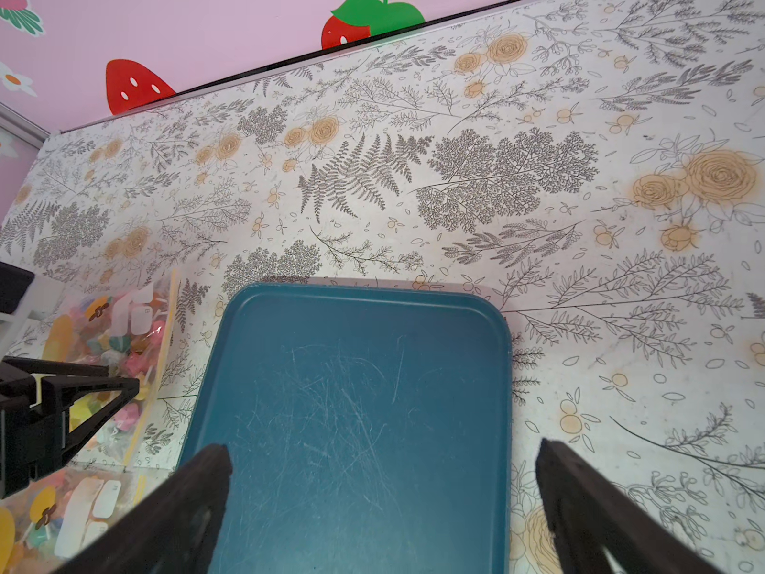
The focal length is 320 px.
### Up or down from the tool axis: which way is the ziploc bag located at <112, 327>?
down

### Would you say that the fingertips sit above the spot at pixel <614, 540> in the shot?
Yes

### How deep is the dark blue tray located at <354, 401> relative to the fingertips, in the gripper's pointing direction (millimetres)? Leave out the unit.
128

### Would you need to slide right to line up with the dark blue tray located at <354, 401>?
No

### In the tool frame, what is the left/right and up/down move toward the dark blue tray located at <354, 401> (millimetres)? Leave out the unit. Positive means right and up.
(-24, -108)

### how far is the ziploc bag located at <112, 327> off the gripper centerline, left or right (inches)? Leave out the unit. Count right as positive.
-11

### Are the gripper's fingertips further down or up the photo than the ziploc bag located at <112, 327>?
Down

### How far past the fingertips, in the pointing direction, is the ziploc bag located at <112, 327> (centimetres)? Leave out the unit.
20

